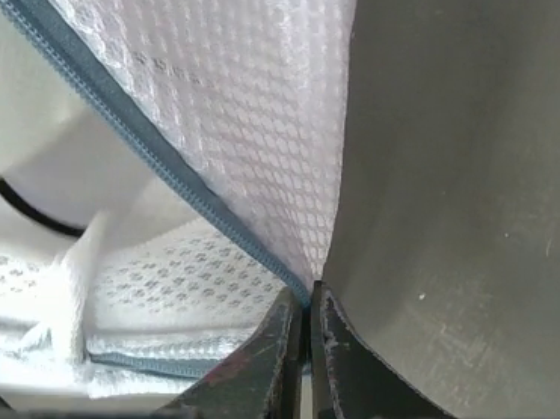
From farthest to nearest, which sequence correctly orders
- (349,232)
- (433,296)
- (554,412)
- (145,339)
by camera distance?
1. (349,232)
2. (433,296)
3. (554,412)
4. (145,339)

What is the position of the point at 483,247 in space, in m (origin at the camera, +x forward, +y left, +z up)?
(0.229, -0.081, -0.015)

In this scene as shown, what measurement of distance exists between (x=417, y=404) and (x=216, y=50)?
0.275ft

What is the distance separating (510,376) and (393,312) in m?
0.053

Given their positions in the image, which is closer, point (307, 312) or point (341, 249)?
point (307, 312)

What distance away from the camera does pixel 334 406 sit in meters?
0.077

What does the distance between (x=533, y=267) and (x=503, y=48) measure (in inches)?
3.41

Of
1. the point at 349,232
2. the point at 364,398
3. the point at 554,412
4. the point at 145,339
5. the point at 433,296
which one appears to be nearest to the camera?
the point at 364,398

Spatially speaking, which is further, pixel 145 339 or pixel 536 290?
pixel 536 290

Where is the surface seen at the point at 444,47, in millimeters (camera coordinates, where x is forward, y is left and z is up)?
(240, -68, 67)

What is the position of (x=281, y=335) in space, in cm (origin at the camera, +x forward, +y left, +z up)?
(10.7, 0.0, -2.3)

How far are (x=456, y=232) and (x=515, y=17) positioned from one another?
8.8cm

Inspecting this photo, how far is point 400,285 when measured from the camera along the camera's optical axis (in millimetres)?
247

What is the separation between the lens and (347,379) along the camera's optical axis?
0.088 m

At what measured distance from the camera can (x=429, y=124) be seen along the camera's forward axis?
24.2 cm

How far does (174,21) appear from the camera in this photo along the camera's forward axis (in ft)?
0.398

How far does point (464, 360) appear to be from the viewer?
23.2 centimetres

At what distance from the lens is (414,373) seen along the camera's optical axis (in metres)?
0.243

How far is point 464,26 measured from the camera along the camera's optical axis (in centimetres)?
23.6

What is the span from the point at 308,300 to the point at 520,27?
0.515ft

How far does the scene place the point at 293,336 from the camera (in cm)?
11.0

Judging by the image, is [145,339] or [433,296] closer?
[145,339]
